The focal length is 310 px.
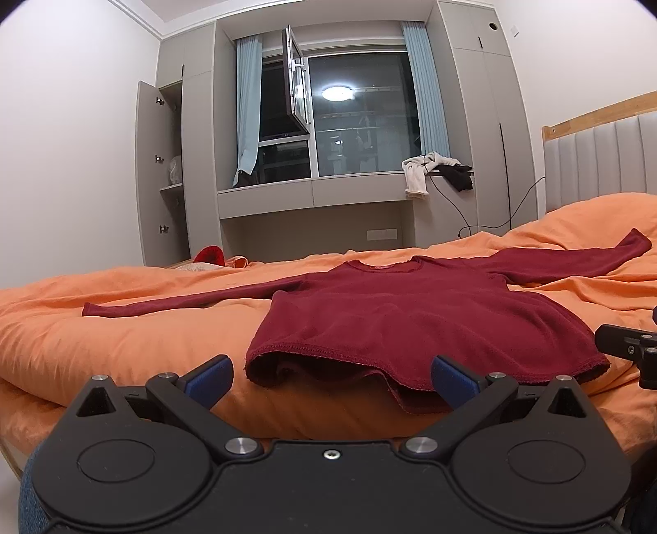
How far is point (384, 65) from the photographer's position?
2.47 meters

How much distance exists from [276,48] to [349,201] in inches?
71.63

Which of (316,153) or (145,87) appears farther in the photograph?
(316,153)

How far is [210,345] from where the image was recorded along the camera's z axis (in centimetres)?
28.4

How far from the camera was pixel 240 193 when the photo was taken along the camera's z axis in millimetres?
2017

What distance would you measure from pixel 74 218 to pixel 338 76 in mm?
2559

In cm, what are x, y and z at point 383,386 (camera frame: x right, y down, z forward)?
(3.8, 8.0, 22.9)

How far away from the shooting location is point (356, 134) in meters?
2.65

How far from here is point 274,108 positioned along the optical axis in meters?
2.52

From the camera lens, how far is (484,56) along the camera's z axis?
1.68 metres

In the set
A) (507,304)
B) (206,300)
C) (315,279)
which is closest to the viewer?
(507,304)

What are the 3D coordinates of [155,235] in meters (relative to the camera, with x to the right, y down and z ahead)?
(-1.349, -0.362, 2.020)

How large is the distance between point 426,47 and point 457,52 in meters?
0.54

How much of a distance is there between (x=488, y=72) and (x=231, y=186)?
221.4 centimetres

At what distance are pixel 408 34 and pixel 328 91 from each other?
0.98 m

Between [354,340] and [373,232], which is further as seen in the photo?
[373,232]

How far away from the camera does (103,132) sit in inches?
53.76

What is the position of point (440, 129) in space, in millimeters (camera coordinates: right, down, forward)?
(883, -1284, 2235)

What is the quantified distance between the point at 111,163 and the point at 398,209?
2.23 metres

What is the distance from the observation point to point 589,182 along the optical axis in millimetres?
1031

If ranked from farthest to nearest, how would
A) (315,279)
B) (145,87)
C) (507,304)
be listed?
1. (145,87)
2. (315,279)
3. (507,304)

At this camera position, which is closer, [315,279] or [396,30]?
[315,279]

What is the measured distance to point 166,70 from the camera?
1.78 m
